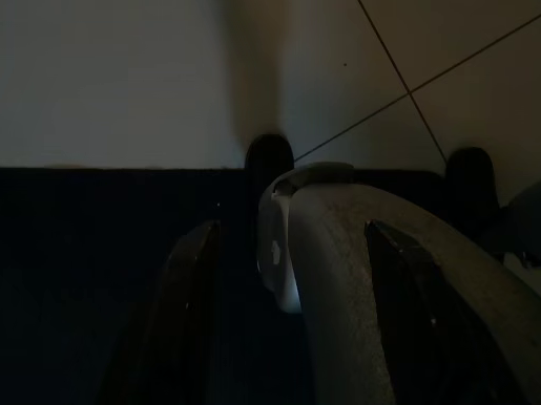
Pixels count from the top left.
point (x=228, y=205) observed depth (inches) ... 23
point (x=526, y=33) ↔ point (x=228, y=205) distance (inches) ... 19
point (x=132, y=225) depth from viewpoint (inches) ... 23
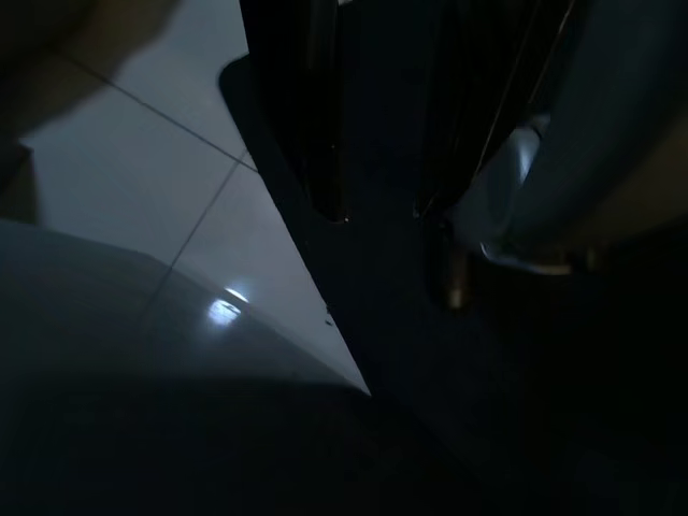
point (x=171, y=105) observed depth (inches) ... 27
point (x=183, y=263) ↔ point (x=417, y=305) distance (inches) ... 15
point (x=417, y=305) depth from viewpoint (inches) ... 25
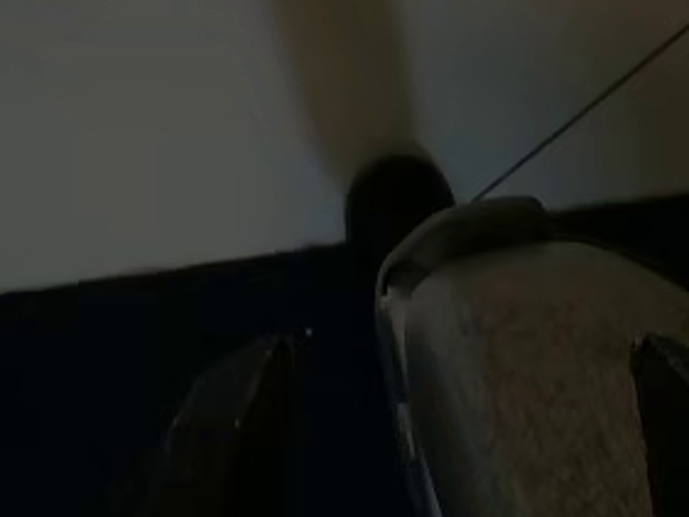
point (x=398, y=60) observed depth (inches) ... 23
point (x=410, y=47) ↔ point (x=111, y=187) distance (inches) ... 8
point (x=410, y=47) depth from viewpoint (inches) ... 22
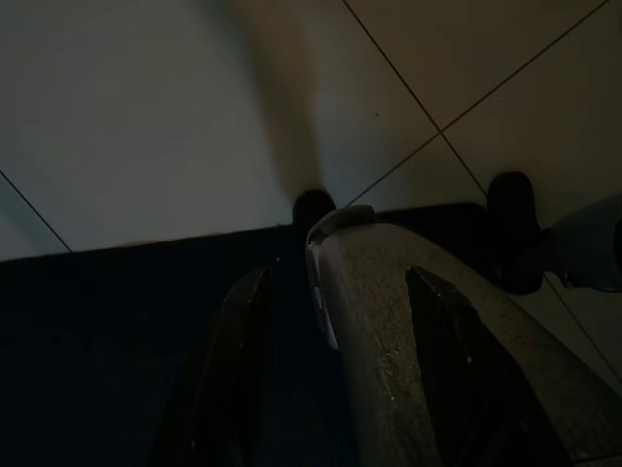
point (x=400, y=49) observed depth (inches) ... 21
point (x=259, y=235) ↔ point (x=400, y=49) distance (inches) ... 13
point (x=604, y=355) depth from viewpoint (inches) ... 24
